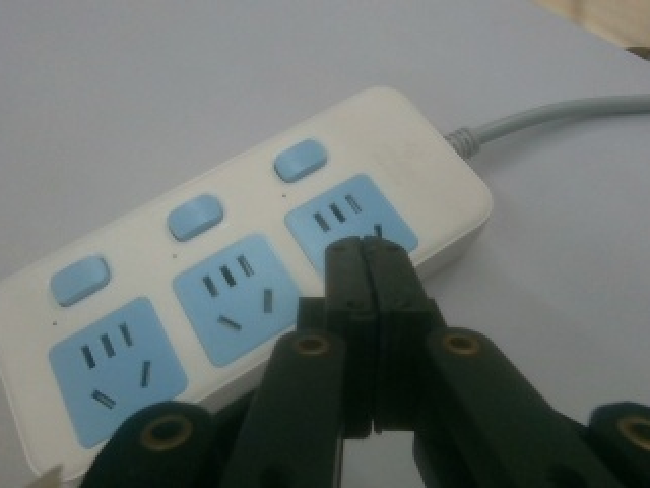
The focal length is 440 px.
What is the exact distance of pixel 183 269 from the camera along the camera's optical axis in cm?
14.6

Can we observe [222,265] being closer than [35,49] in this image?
Yes

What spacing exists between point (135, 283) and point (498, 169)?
15.3cm

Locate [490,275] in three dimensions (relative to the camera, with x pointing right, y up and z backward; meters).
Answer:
(0.065, -0.012, -0.174)

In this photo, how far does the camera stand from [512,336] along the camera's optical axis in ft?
0.539

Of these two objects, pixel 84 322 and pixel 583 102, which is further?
pixel 583 102

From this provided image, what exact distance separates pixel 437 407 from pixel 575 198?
156 millimetres

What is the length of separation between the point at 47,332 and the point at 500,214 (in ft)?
0.565

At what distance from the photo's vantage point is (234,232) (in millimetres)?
151

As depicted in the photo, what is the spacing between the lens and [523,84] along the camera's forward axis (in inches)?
8.44

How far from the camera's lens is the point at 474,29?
22.9cm

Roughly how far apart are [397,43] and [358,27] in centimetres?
2.3

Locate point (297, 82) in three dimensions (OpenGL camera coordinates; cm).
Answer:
(-1.4, 7.9, -21.6)

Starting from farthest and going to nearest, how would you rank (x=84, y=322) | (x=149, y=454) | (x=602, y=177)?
(x=602, y=177) → (x=84, y=322) → (x=149, y=454)

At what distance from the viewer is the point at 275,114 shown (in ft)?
0.685

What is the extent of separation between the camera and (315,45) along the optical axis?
0.226 m

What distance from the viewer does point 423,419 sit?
0.075 metres
